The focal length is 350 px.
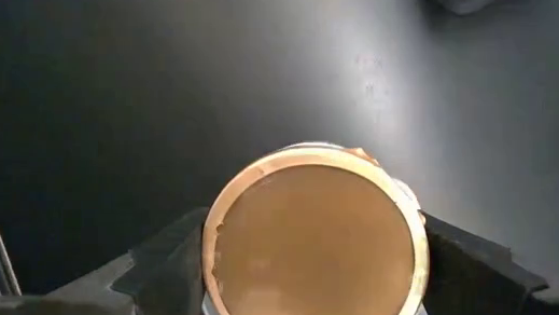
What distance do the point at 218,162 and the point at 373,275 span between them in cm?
26.6

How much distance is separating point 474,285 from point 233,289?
59mm

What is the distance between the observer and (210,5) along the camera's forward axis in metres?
0.35

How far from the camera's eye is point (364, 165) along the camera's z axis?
0.302 ft

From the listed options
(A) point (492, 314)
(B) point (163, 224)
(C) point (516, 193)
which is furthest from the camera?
(B) point (163, 224)

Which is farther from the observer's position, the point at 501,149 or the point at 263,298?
the point at 501,149

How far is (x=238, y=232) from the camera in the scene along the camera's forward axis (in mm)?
96

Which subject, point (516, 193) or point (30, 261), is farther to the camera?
point (30, 261)

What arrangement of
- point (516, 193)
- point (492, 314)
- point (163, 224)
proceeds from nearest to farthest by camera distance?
1. point (492, 314)
2. point (516, 193)
3. point (163, 224)

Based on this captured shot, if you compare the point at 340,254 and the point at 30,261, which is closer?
the point at 340,254

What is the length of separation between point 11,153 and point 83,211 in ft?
0.36

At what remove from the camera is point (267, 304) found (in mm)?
95

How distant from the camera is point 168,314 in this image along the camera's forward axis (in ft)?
0.25

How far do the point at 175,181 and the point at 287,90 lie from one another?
143 mm

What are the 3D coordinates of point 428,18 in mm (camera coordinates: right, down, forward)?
(134, -124, 318)

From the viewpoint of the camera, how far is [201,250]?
0.10 m

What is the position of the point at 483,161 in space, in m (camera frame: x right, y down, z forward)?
(0.178, 0.003, 0.307)

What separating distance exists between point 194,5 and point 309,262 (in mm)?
327

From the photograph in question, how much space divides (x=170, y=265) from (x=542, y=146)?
0.34 m

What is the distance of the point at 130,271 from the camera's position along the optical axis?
0.07 metres

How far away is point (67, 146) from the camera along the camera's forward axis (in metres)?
0.37

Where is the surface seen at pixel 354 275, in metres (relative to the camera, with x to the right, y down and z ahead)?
(0.020, 0.031, 0.092)

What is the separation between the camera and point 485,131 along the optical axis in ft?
1.01
